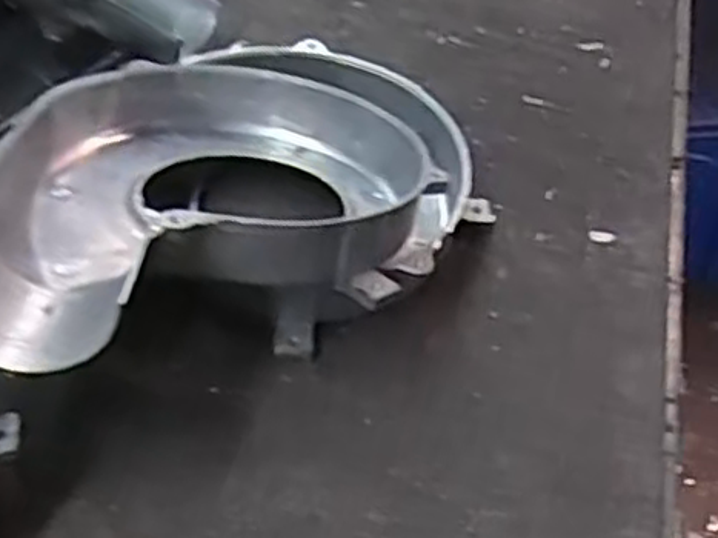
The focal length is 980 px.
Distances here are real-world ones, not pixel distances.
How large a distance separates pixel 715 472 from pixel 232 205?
102.4 cm

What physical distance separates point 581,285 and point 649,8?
0.762ft

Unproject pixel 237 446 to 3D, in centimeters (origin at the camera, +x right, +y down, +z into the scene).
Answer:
(-4.2, 6.2, 34.3)

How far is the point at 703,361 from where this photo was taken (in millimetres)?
1358

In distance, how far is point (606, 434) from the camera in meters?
0.356

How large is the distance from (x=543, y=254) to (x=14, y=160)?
218mm

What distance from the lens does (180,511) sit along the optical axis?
1.055 feet

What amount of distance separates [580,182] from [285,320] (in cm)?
16.5

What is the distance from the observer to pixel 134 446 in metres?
0.337

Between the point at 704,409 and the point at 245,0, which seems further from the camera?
the point at 704,409

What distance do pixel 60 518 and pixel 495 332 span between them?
0.176m

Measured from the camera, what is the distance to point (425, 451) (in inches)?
13.68

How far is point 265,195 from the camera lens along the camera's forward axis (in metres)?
0.425

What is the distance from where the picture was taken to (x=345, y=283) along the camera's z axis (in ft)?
1.137

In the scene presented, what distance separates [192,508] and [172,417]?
3.8 centimetres

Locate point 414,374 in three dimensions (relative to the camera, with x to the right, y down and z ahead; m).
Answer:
(0.021, 0.039, 0.370)

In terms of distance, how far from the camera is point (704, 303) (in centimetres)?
134.5

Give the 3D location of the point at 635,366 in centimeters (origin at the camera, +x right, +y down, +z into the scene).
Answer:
(10.6, 3.7, 38.1)

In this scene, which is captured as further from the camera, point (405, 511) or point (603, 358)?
point (603, 358)

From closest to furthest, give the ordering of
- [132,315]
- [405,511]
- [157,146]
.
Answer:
[405,511]
[132,315]
[157,146]

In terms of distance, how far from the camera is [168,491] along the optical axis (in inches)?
12.86

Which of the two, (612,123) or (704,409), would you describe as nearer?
(612,123)

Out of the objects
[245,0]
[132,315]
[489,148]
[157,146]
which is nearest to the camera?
[132,315]
